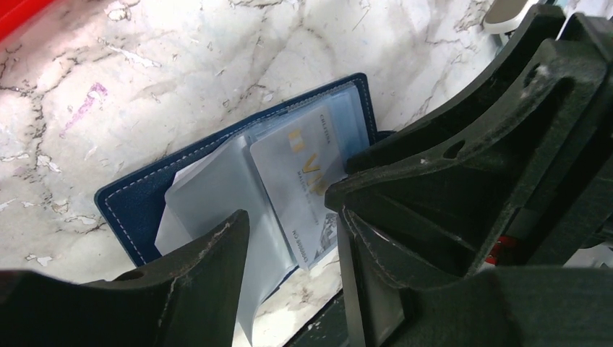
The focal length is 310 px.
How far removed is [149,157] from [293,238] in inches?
3.54

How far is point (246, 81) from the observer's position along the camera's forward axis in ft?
0.524

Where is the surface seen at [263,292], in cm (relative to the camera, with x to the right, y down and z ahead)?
(-2.8, 7.0, 18.9)

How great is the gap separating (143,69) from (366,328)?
134mm

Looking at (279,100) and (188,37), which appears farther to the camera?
(279,100)

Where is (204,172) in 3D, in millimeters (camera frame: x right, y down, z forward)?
(-50, -2, 151)

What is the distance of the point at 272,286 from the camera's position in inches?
7.57

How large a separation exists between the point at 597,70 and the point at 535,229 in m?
0.065

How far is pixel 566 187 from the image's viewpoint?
0.336ft

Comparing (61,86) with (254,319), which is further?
(254,319)

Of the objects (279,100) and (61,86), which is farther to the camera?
(279,100)

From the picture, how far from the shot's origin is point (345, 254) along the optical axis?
0.118m

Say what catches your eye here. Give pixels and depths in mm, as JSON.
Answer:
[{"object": "whitish card", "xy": [293, 181], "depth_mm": 178}]

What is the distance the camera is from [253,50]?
0.157 metres

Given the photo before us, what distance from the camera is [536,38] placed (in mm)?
120

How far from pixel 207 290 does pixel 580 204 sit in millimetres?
115

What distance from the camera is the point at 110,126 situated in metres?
0.134

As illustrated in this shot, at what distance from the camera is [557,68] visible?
8.3cm
